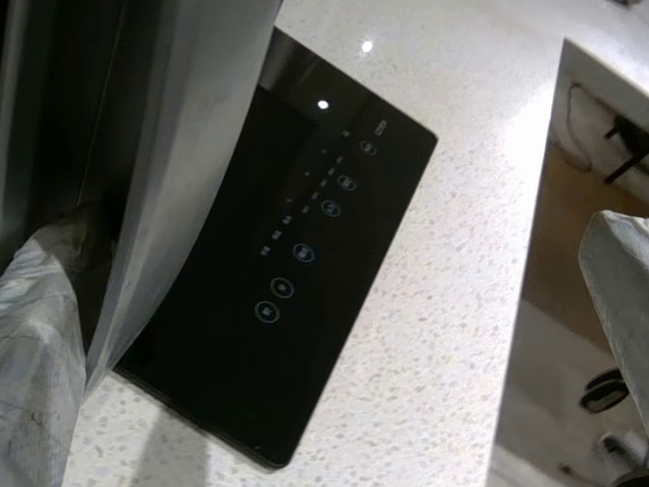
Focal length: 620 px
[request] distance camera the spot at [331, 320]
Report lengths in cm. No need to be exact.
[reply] About 33 centimeters.
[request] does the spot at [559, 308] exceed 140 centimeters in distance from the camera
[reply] Yes.
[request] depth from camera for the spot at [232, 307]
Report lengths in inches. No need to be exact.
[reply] About 12 inches.
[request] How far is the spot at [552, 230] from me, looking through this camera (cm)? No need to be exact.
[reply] About 206 centimeters.
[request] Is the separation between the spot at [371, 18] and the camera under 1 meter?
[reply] Yes.
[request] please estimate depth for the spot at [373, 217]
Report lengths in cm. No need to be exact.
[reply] About 39 centimeters.
